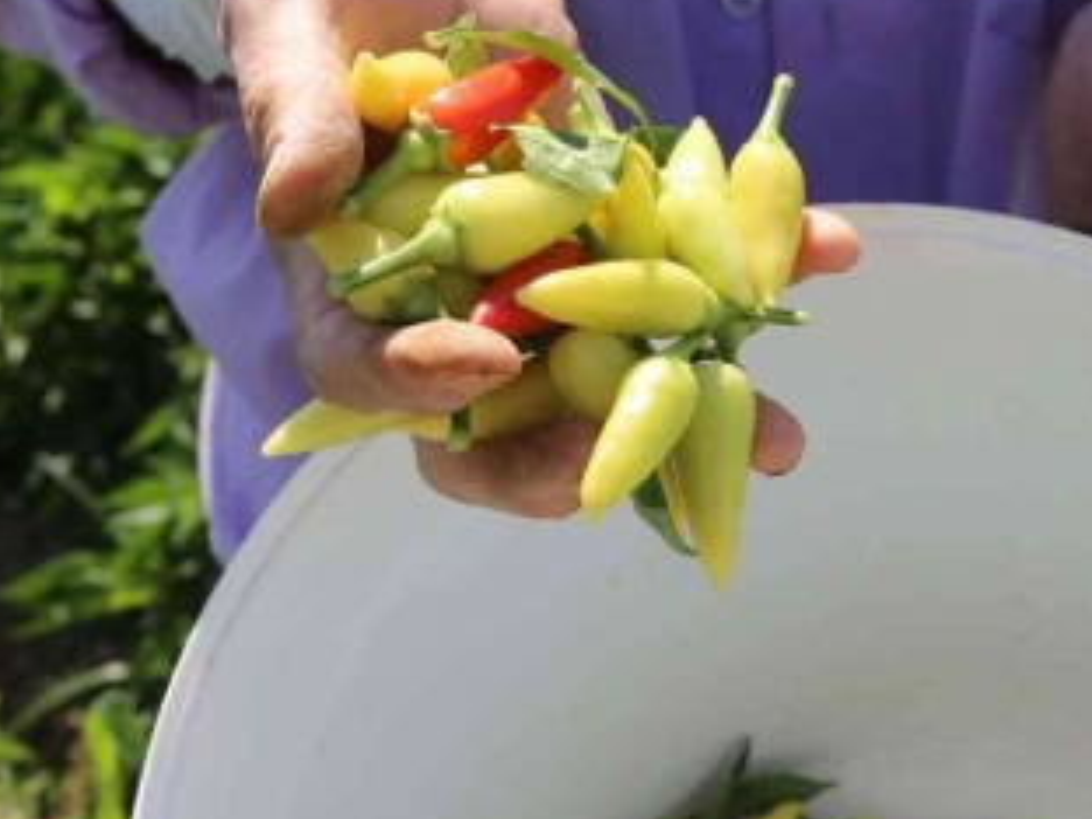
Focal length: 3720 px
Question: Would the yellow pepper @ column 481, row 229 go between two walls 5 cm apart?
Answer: Yes

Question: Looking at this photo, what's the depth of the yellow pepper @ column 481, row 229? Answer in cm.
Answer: Estimated at 84.7 cm.

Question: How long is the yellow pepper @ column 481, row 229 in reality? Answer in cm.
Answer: Somewhere around 6.5 cm.

